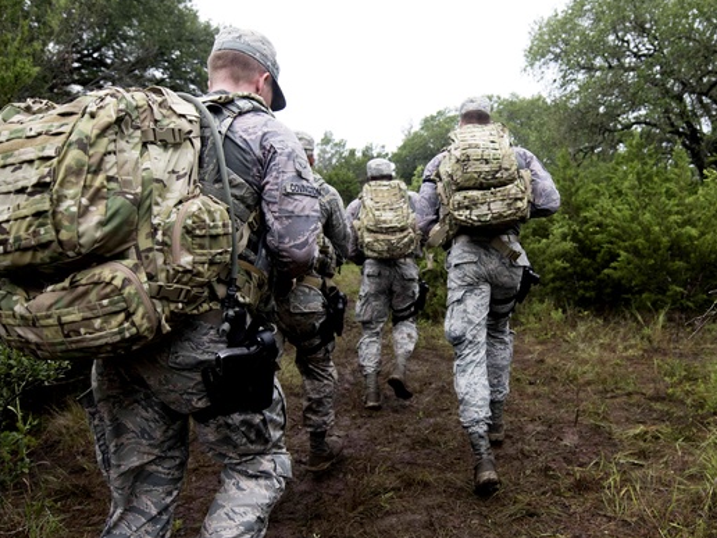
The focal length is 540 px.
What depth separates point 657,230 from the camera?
5959mm

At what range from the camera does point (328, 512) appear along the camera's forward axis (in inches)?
123

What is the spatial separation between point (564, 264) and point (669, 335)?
1.66 meters

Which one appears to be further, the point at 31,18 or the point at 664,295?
the point at 664,295

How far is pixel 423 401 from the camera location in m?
4.89

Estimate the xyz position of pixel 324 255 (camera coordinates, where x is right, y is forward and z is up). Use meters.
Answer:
(-0.18, 3.42, 0.09)

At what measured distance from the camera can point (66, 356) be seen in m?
1.82

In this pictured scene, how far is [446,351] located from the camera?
6479mm

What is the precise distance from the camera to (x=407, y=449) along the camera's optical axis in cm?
387

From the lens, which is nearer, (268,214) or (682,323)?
(268,214)

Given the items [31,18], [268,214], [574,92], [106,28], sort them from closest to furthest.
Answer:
[268,214], [31,18], [106,28], [574,92]

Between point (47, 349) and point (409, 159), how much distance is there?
61.9 metres

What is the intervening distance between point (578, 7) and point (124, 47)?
15063 millimetres

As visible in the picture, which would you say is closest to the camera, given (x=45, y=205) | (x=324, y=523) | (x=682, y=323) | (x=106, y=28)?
(x=45, y=205)

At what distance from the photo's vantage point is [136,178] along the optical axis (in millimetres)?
1847

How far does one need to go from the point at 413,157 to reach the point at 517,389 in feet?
194

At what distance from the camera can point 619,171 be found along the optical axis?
746 cm

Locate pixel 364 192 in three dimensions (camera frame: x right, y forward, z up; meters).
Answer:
(0.11, 5.21, 0.74)

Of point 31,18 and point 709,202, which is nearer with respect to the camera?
point 31,18

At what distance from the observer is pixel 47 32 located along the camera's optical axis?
213 inches

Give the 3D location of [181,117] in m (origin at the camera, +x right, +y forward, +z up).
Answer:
(-0.60, 2.02, 0.54)

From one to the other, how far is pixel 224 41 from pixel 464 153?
156cm

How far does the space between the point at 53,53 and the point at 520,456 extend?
5.52 metres
